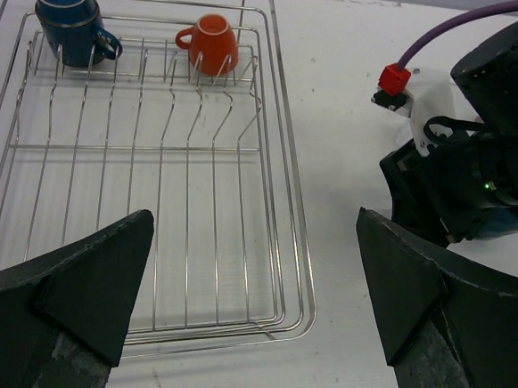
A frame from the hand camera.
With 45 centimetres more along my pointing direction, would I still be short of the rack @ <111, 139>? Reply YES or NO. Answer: NO
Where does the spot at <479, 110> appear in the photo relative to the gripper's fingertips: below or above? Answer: above
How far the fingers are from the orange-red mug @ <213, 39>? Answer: 33.2 centimetres
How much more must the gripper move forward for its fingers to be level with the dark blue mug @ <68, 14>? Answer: 29.1 centimetres
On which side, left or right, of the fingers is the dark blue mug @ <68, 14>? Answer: left
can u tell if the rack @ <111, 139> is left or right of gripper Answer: left
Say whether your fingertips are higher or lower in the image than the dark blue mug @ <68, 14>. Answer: lower
